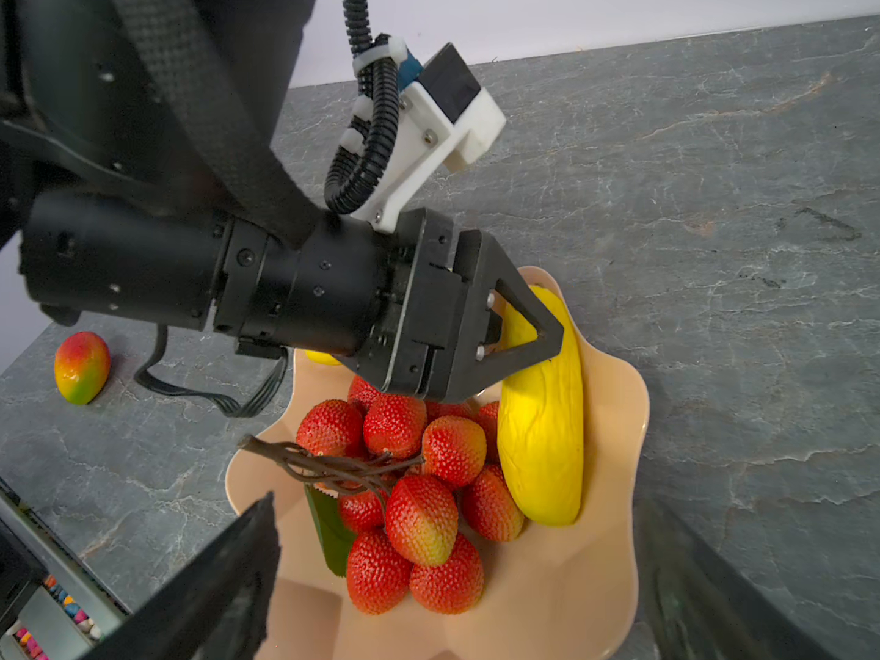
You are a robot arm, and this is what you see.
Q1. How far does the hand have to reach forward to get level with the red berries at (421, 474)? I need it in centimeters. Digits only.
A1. 9.0

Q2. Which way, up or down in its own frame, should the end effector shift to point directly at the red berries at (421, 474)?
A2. down

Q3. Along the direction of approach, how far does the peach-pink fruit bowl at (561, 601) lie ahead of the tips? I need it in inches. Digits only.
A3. 1.9

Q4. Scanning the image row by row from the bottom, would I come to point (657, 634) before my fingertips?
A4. Yes.

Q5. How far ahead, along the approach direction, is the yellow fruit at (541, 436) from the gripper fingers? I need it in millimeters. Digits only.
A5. 91

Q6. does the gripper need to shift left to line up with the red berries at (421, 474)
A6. Yes.

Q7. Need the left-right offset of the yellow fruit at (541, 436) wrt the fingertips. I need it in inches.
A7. right by 1.8

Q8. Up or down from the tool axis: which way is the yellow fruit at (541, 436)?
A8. down

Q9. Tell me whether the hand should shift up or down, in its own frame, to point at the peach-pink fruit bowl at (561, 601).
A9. down

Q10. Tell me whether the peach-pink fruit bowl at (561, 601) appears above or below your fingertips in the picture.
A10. Below.

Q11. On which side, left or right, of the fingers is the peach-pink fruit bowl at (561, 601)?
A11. right

